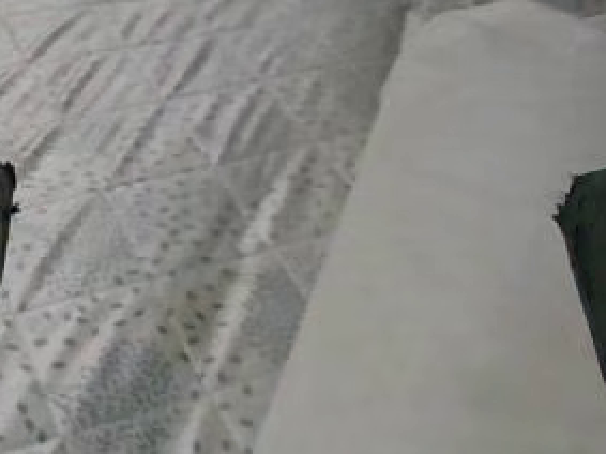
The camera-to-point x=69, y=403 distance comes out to 21 inches.
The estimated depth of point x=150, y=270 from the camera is 25 inches.
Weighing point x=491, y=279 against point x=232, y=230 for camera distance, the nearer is point x=491, y=279.
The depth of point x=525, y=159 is 20 inches.
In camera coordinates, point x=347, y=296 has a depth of 19 inches.
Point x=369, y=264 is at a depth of 19 inches.
